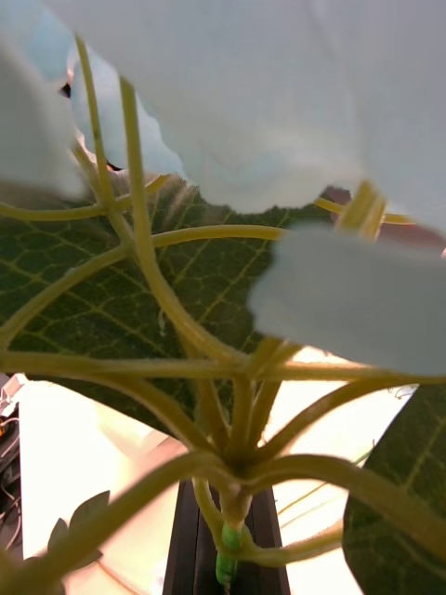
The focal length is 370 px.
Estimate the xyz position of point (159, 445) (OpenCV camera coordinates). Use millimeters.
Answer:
(-95, 239, 591)

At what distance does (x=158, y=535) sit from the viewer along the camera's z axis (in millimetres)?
486

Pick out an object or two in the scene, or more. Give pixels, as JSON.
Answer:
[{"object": "green leaf", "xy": [185, 278]}]

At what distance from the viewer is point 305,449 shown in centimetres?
48.6

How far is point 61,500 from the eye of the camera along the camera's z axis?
0.59 metres

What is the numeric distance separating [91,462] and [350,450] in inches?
17.01

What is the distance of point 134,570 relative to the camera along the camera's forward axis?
467mm

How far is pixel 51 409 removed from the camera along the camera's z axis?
781 millimetres

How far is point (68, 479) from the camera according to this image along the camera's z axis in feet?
2.04

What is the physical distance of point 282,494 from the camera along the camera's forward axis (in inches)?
17.97

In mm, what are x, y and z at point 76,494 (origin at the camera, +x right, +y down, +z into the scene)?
(-232, 320, 593)

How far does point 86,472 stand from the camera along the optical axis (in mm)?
615

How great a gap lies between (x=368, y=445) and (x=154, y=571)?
312 millimetres
